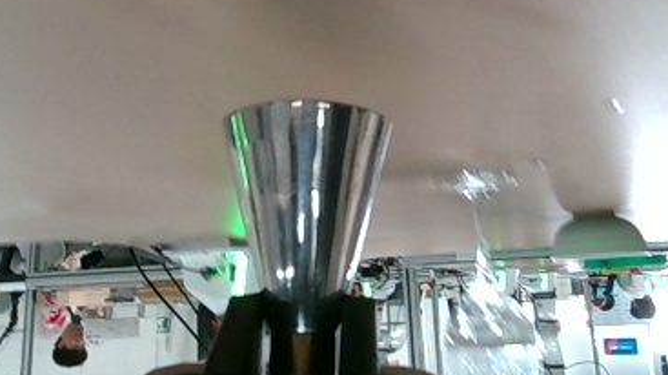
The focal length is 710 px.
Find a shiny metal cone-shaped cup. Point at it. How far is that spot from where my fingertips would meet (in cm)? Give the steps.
Where the fingertips would meet: at (300, 363), depth ≈ 16.4 cm
Shiny metal cone-shaped cup: at (308, 157), depth ≈ 15.0 cm
Ahead = object depth - fingertip depth = 15.0 - 16.4 = -1.4 cm
Right of the fingertips ≈ 0.3 cm
Down from the fingertips ≈ -4.9 cm
Straight-line distance = sqrt(ahead^2 + right^2 + down^2) = sqrt((-1.4)^2 + 0.3^2 + (-4.9)^2) = 5.1 cm
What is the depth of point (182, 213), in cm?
75.4
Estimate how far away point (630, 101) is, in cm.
37.2
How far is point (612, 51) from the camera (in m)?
0.29
